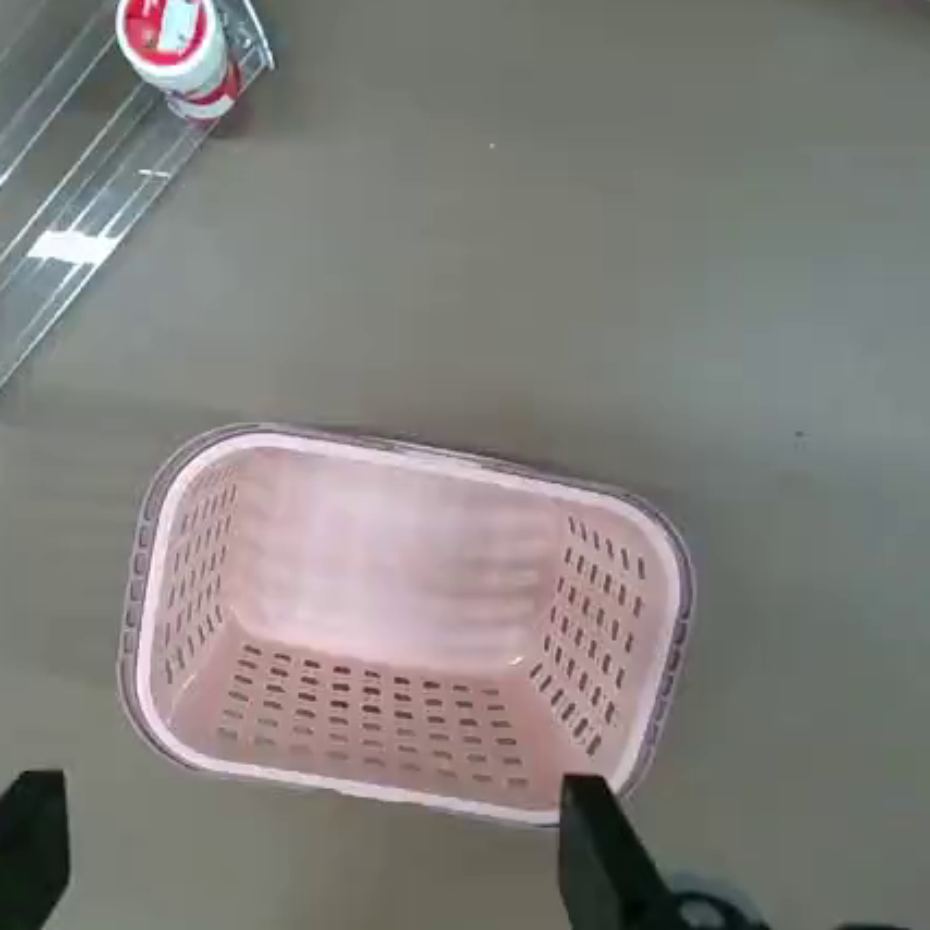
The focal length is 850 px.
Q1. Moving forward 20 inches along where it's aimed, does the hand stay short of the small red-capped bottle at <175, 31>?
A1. no

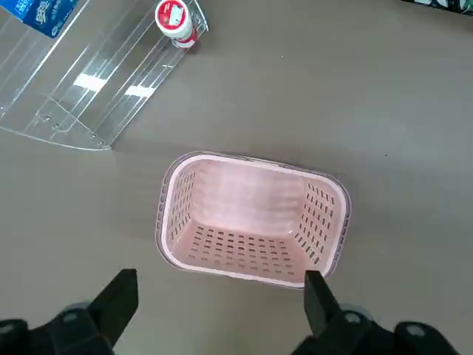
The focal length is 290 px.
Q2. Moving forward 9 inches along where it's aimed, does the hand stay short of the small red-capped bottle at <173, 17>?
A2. yes

